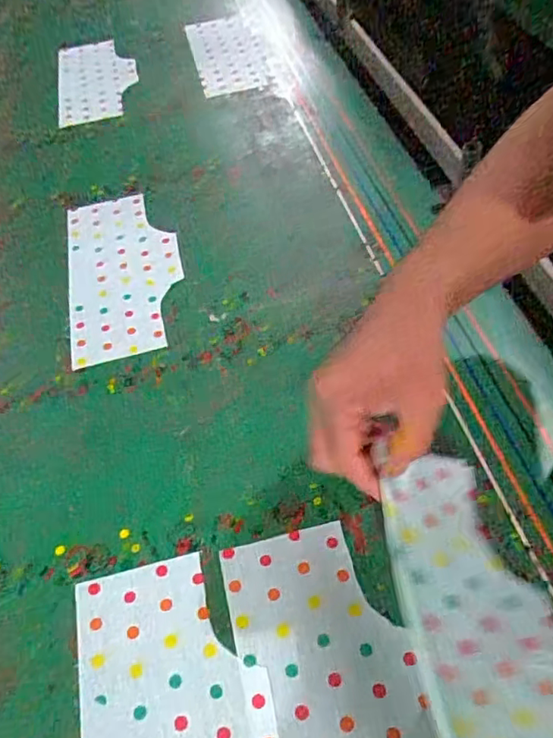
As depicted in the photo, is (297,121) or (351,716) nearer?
(351,716)

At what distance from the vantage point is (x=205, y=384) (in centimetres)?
57.4

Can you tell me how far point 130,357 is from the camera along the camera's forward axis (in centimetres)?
61.1

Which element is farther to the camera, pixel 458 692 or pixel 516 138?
pixel 516 138

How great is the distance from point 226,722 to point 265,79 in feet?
3.166

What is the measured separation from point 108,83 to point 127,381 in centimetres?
69.8

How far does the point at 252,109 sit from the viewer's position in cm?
92.4

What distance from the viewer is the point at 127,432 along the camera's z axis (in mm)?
546

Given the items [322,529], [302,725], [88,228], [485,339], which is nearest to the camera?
[302,725]

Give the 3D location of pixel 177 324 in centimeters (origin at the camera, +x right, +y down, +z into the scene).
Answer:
(-11.1, -4.7, 63.0)

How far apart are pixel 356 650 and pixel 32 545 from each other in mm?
292

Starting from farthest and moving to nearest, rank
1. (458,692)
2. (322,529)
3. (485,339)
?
(485,339) → (322,529) → (458,692)

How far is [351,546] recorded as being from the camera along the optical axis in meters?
0.451

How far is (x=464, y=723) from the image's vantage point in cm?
31.1

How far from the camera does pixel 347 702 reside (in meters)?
0.383

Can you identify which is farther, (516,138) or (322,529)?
(322,529)

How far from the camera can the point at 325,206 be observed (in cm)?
75.4

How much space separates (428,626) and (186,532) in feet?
0.718

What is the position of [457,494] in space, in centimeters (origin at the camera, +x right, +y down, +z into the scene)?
(14.0, 10.0, 43.4)

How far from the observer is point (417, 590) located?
0.353 metres

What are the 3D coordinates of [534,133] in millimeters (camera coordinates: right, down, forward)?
(182, -165, 413)

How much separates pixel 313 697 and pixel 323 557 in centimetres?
10.2

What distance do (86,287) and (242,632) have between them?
1.483 ft
